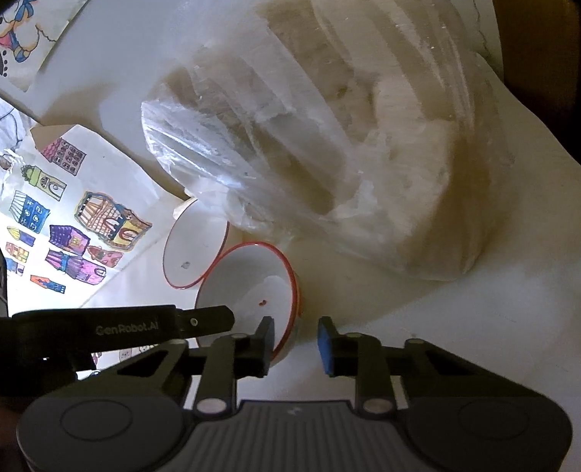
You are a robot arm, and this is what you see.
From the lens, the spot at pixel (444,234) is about 0.101 m away.
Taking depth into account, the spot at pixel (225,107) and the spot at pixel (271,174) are 0.035 m apart.
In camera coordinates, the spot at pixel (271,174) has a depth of 0.119 m.
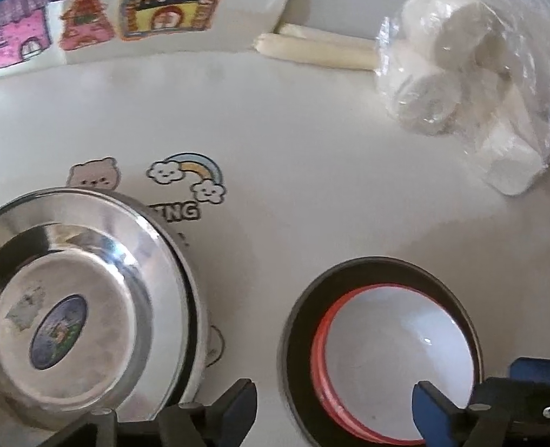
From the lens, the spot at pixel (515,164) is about 0.314 m away.
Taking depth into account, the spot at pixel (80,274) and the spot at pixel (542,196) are 0.449 m apart.
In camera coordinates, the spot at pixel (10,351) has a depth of 0.198 m.
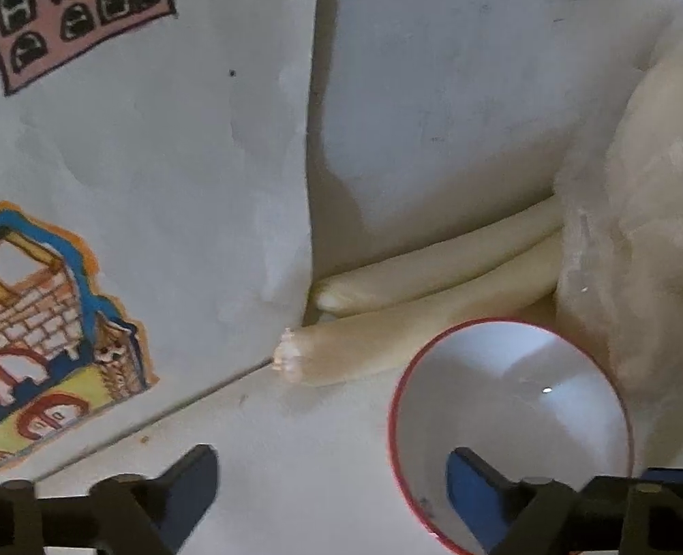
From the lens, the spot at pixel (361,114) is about 0.139 m away.
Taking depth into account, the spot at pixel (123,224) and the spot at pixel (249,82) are 0.046 m apart.
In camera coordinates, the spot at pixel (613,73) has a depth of 0.184 m.
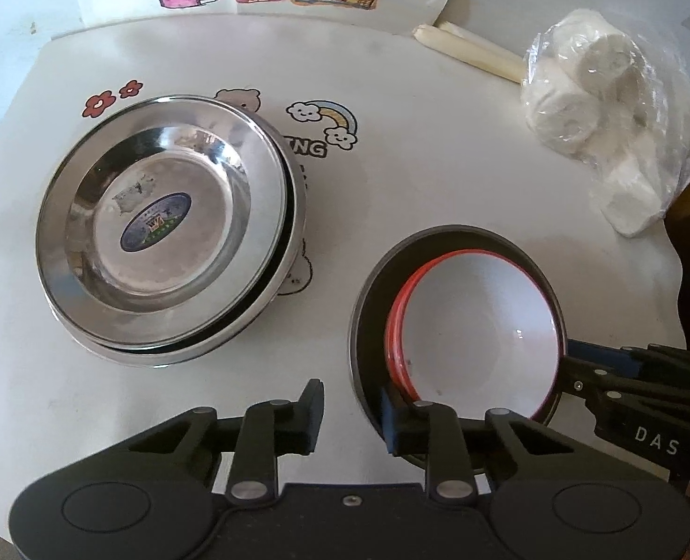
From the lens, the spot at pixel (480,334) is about 0.171 m away.
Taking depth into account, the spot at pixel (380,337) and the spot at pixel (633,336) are 0.279 m apart.
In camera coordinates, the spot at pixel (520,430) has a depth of 0.079 m.
